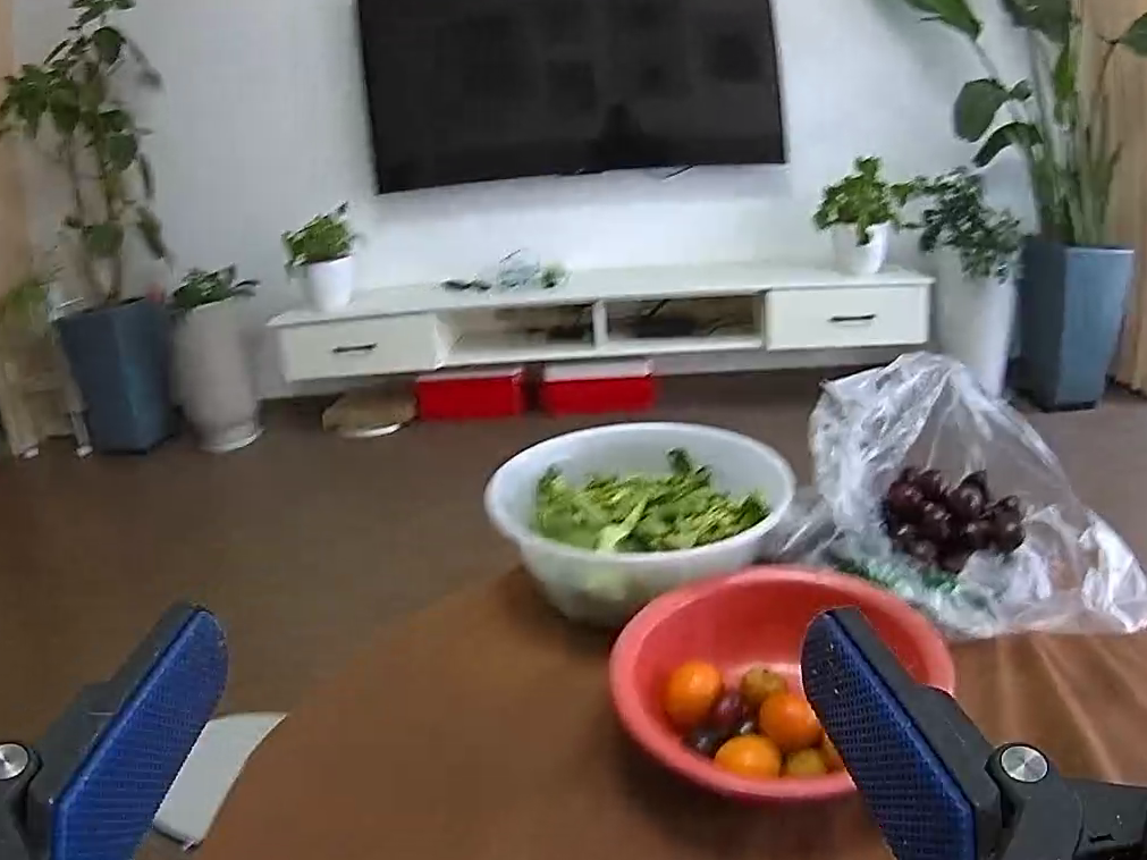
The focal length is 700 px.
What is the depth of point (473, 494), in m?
1.792
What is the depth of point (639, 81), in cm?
199.6
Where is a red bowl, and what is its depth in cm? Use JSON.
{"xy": [745, 618], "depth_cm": 42.7}
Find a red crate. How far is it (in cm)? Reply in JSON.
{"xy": [443, 394], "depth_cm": 226.2}
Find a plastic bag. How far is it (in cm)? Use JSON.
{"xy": [921, 409], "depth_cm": 46.9}
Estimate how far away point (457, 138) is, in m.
2.124
